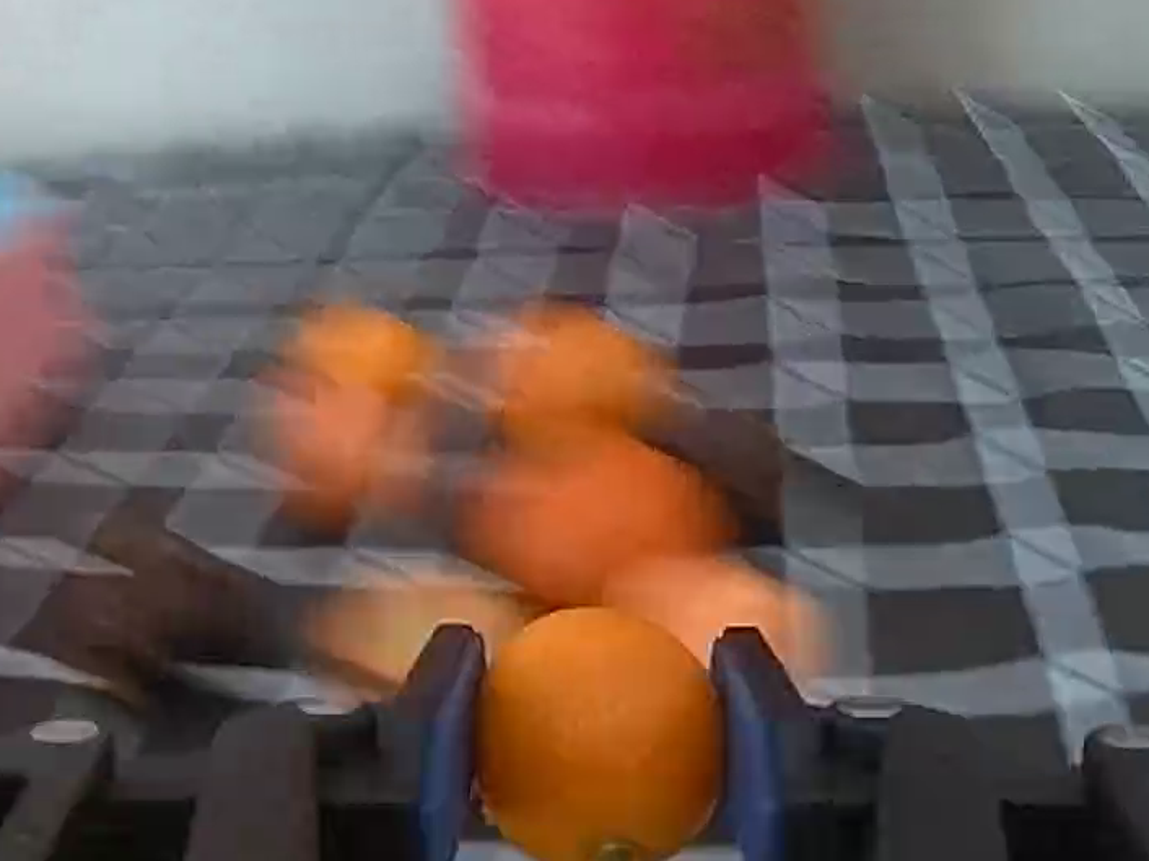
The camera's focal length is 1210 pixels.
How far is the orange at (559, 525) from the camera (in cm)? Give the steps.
Real span ~ 4.4 cm
Endpoints: (475, 561), (692, 469)
Span in pixels = sqrt((692 - 475)**2 + (561 - 469)**2) = 236 px
Depth = focal length * real span / span in pixels = 1210 * 4.4 / 236 = 22.6 cm
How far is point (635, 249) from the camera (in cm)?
39.4
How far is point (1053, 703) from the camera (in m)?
0.20
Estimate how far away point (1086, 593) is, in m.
0.22
